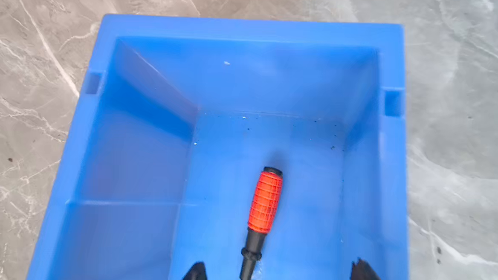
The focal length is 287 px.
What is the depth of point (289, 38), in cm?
14.0
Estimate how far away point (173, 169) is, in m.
0.221
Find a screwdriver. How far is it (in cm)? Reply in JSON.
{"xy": [263, 206], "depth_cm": 20.9}
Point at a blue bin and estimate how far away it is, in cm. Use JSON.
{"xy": [252, 25], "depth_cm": 14.3}
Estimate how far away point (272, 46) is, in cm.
14.4
